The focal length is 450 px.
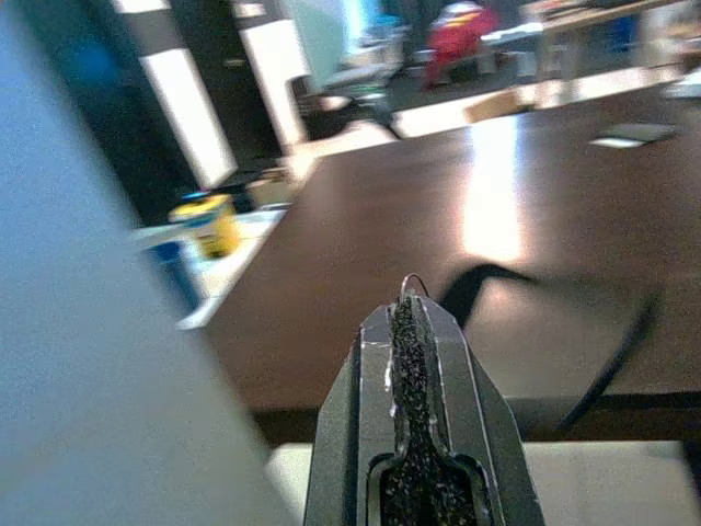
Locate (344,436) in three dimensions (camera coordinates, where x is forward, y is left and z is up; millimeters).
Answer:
(71, 2, -28)

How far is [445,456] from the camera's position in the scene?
0.213ft

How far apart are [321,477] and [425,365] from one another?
2.6cm

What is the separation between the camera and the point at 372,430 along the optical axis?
0.230 feet

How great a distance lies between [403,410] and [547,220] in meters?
0.464

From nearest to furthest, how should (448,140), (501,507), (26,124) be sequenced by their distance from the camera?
(501,507) < (26,124) < (448,140)

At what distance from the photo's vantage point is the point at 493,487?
0.061 m

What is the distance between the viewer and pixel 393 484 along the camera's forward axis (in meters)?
0.064

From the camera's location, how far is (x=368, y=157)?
2.832 ft

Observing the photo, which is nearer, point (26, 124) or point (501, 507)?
point (501, 507)

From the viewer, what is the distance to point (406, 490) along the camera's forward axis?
6.3cm

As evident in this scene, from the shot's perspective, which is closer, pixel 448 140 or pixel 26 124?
pixel 26 124

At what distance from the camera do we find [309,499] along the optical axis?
6.3cm

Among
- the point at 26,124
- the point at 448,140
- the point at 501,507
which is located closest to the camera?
the point at 501,507

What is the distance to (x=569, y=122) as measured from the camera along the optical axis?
0.768 metres

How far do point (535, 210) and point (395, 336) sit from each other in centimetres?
47.1

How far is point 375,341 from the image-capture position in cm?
8.9

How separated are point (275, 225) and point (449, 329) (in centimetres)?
66.2

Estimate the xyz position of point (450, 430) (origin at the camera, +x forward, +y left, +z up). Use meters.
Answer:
(0.068, -0.015, -0.026)

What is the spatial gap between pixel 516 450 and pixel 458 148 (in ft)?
2.549

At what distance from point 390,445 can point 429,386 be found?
0.044 ft

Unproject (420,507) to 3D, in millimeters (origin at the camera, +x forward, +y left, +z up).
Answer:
(61, -9, -34)

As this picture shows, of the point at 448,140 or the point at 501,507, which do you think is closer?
the point at 501,507
